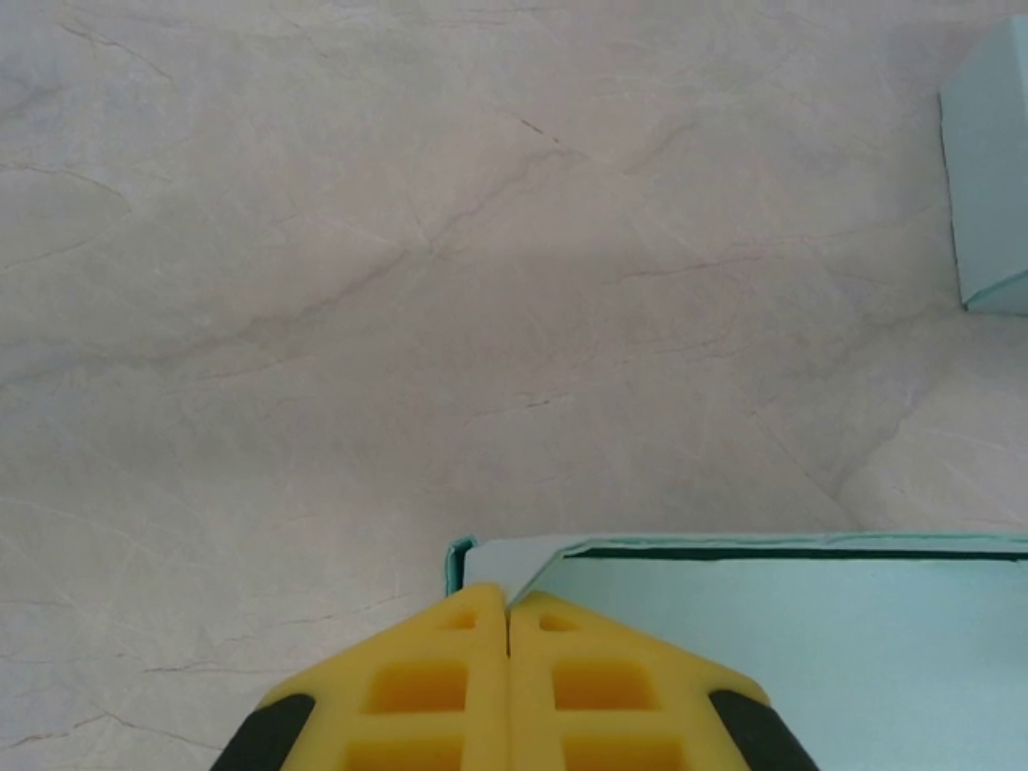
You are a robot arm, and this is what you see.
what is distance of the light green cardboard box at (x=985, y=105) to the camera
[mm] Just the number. 244
